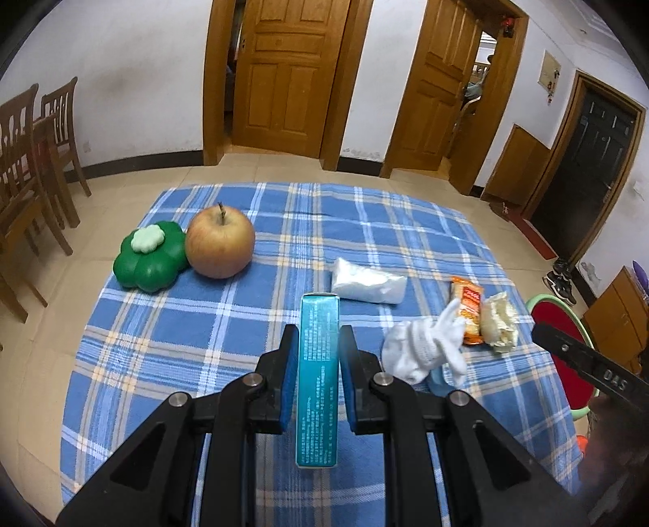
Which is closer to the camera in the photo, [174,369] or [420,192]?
[174,369]

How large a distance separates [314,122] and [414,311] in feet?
6.031

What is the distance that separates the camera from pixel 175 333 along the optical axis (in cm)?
18.1

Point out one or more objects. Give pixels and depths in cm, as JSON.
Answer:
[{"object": "teal box", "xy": [319, 377], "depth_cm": 10.6}, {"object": "green pepper-shaped toy", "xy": [150, 256], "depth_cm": 19.9}, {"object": "apple", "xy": [219, 241], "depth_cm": 19.7}, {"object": "small white plastic pouch", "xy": [367, 282], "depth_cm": 22.7}]

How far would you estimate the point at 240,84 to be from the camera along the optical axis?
4.910 feet

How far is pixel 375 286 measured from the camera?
0.227 m

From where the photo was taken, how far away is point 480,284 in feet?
0.960

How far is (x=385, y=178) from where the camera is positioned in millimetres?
1848

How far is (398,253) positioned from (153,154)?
1.914 meters

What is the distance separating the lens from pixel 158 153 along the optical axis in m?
1.404

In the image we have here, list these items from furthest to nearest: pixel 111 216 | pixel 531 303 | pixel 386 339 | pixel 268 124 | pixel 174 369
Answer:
1. pixel 268 124
2. pixel 111 216
3. pixel 531 303
4. pixel 386 339
5. pixel 174 369

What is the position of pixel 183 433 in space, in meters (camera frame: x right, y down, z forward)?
(-0.040, 0.048, 0.052)

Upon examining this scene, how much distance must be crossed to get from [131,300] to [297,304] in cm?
16.7

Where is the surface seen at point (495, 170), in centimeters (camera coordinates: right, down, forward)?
(165.6, -93.1, 181.8)

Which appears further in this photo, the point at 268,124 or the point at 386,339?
the point at 268,124

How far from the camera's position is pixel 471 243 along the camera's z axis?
1.159 feet

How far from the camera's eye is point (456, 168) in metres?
2.084

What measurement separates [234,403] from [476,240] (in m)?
0.434
